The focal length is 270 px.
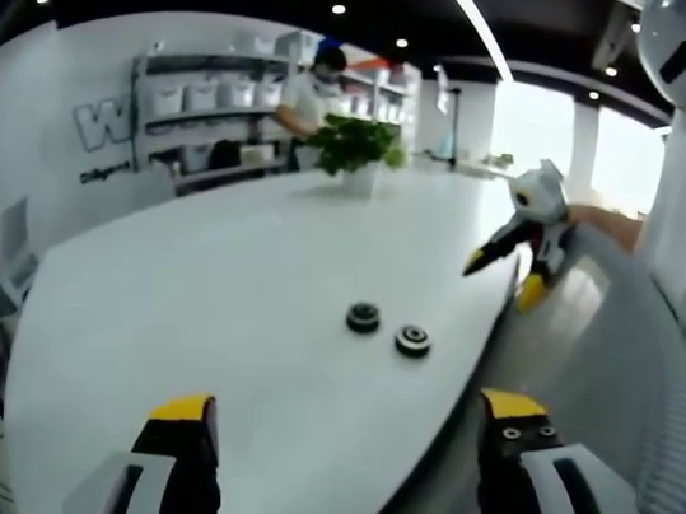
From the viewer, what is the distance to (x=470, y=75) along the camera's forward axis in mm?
4082

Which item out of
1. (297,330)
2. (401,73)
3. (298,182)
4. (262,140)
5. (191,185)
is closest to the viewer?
(297,330)

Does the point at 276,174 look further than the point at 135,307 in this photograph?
Yes

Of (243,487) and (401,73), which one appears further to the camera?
(401,73)

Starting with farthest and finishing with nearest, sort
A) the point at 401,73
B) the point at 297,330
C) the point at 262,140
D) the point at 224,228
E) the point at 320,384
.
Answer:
the point at 401,73 > the point at 262,140 > the point at 224,228 > the point at 297,330 > the point at 320,384

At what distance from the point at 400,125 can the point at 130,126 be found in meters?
3.977

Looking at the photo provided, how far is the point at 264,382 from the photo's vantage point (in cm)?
24.7

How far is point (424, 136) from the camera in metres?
4.899

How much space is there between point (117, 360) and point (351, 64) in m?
4.329

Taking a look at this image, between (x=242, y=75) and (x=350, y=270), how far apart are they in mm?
2905

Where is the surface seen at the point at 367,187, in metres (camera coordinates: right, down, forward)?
(0.089, -0.257, 0.978)

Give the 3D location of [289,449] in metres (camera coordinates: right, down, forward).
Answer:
(-0.045, 0.161, 0.182)

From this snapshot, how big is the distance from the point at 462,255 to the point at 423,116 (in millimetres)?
5292

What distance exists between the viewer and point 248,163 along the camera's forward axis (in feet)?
7.865

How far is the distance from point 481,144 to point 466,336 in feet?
17.447

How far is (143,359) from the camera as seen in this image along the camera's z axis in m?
0.248

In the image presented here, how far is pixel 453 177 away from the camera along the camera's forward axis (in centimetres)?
161.5

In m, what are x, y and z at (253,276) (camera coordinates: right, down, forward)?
(-0.149, 0.032, 0.435)

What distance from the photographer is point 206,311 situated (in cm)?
34.6

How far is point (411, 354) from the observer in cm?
28.0

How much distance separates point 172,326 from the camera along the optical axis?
31.0 cm

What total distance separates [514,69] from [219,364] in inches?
228.07

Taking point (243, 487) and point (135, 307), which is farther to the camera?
point (135, 307)
